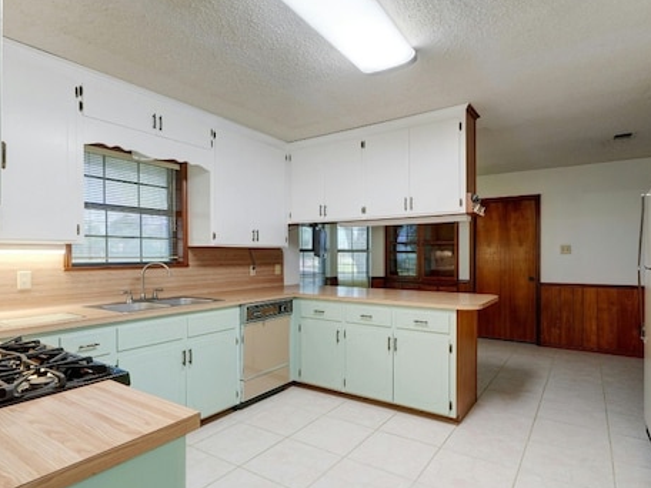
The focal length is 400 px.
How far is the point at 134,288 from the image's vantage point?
2.97 metres

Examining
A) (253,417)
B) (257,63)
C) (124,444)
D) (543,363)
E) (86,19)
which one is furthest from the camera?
(543,363)

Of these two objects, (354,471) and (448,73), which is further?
(448,73)

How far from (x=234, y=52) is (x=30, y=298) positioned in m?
1.95

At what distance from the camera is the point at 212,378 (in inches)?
109

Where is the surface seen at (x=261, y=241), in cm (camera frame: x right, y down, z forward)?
(-60, -1, 372)

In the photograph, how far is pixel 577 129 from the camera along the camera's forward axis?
366 cm

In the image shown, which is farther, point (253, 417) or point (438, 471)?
point (253, 417)

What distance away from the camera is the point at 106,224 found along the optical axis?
292 cm

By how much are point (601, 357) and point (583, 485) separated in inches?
122

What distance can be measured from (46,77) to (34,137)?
0.35 meters

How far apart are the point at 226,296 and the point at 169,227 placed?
760 mm

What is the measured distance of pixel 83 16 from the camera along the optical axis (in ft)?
6.35

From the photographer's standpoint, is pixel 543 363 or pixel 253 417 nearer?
pixel 253 417

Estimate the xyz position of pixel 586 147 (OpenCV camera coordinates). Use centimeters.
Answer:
(272, -100, 427)

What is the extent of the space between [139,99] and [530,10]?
7.82 feet

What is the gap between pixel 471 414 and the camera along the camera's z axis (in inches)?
116

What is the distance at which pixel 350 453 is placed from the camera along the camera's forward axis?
7.73 feet

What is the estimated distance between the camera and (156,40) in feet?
7.05

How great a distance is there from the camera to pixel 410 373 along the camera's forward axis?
2.94m

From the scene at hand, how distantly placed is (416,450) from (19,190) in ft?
9.06

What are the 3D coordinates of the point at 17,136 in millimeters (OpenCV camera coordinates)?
(-1698, -589, 2177)

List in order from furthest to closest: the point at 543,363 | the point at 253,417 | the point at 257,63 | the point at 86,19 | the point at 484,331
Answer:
the point at 484,331 > the point at 543,363 > the point at 253,417 > the point at 257,63 > the point at 86,19
